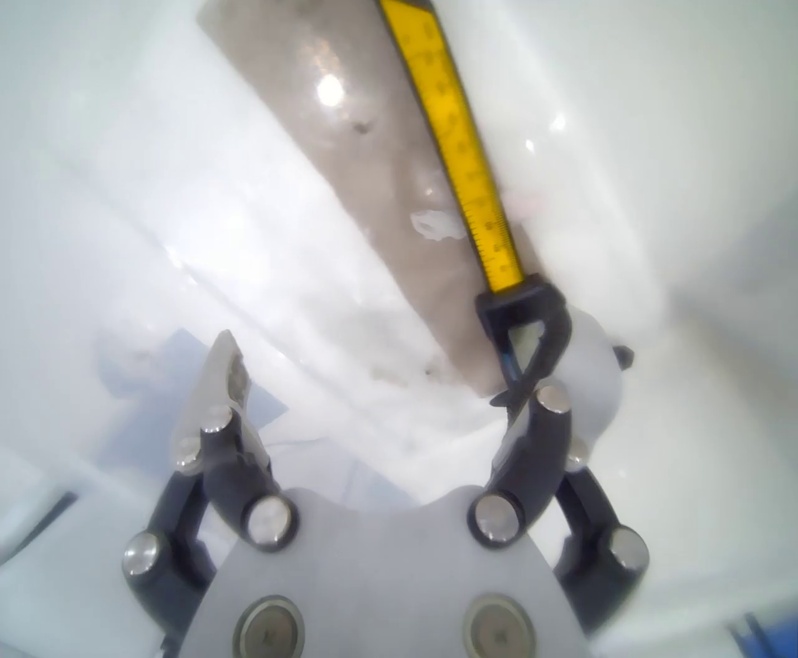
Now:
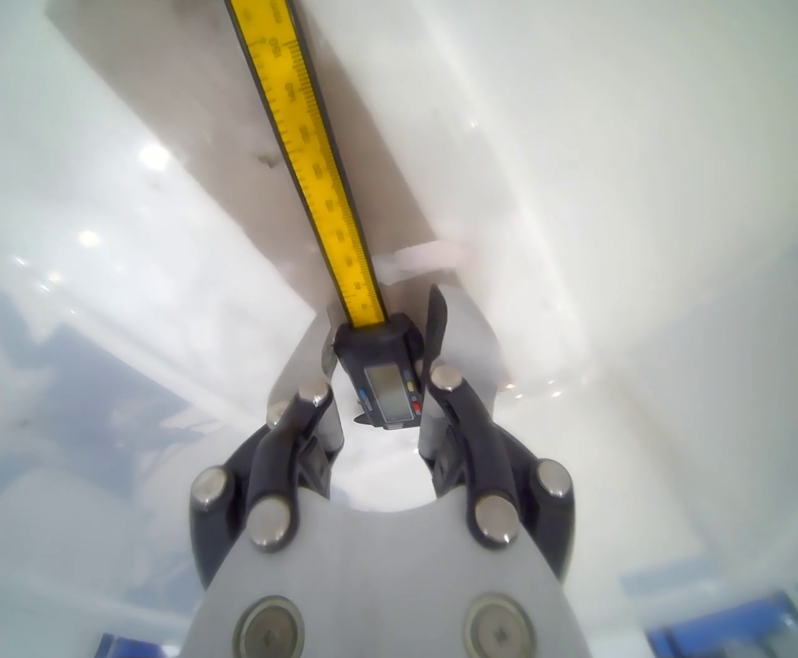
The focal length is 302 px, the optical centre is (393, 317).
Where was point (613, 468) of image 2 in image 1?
[688, 456]
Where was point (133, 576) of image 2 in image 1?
hidden
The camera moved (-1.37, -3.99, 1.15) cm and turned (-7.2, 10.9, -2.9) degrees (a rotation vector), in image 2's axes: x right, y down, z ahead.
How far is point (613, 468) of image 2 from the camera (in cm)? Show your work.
Match in image 1: (688, 456)
Lens distortion: too large to triangulate
Estimated depth ≈ 22.2 cm
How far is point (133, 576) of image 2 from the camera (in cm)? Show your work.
Match in image 1: hidden, so can't triangulate
Estimated depth ≈ 30.8 cm
